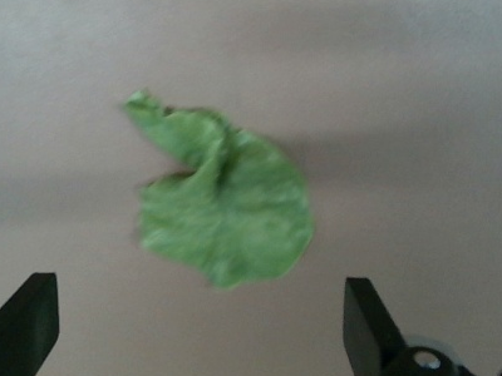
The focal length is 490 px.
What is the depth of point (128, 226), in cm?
32.5
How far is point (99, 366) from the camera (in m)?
0.344
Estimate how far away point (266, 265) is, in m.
0.334
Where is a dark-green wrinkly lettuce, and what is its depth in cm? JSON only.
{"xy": [232, 218], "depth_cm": 32.5}
